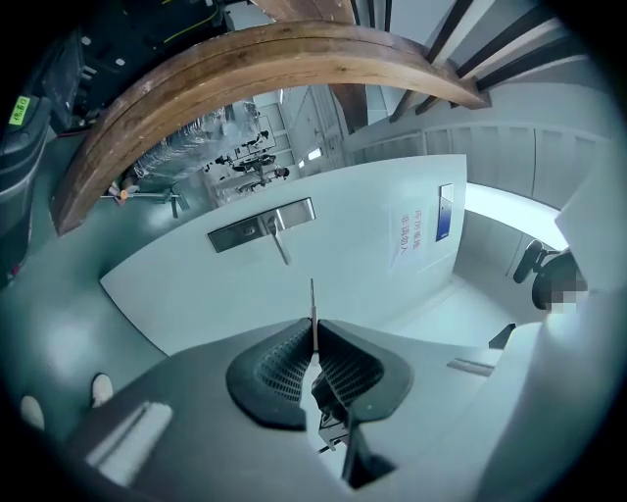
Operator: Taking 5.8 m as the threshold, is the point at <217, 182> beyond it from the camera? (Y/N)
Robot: N
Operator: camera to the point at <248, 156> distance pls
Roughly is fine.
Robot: 2.9 m, roughly.
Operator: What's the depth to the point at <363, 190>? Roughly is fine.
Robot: Somewhere near 0.4 m.
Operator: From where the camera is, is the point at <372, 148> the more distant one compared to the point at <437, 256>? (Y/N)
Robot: Y
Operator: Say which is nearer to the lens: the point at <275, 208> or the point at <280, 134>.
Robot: It's the point at <275, 208>.
